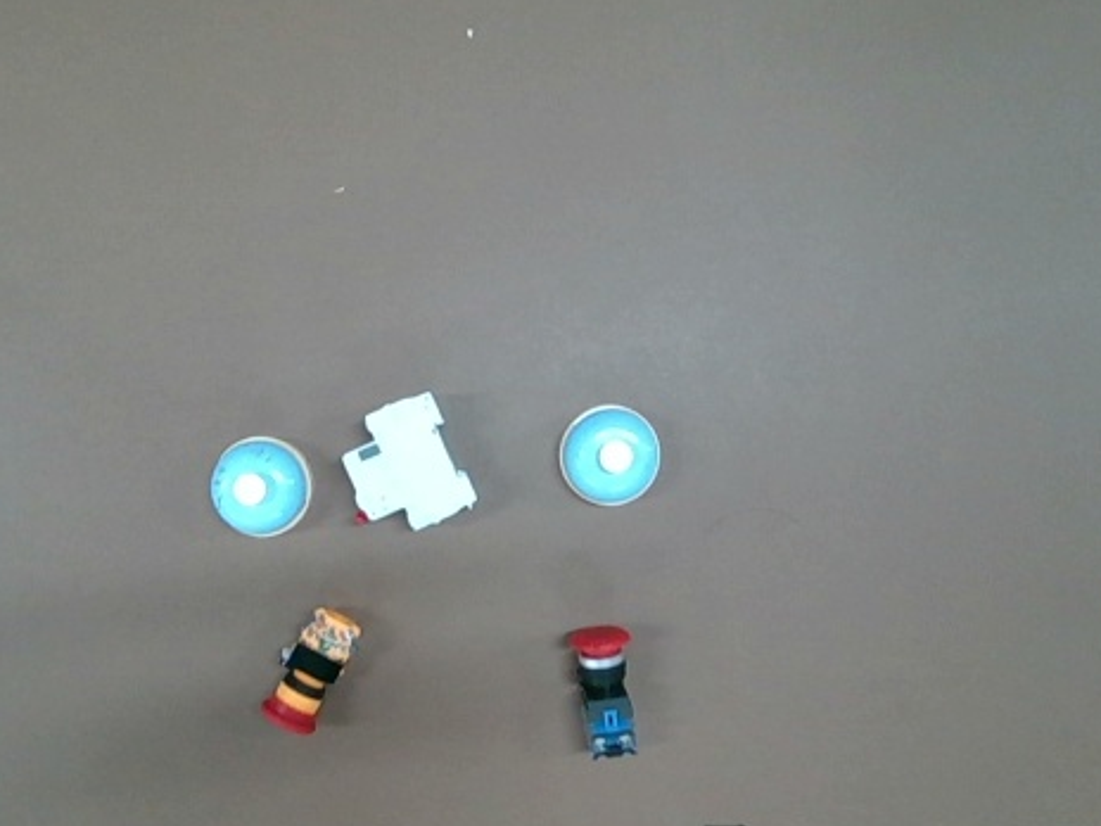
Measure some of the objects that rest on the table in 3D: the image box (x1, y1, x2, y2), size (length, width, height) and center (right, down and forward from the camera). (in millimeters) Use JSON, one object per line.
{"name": "light blue round disc", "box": [211, 437, 313, 539], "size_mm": [59, 56, 41], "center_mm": [-178, 46, 565]}
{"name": "light blue round disc", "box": [560, 406, 660, 506], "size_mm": [61, 59, 28], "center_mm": [36, 28, 585]}
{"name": "toy figurine with red hat", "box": [567, 624, 638, 760], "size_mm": [78, 33, 32], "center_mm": [33, 177, 580]}

